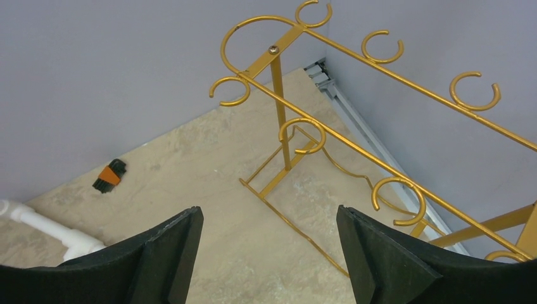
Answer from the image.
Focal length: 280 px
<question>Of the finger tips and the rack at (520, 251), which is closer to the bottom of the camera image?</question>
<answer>The rack at (520, 251).</answer>
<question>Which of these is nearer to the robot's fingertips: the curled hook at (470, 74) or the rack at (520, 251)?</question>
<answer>The rack.</answer>
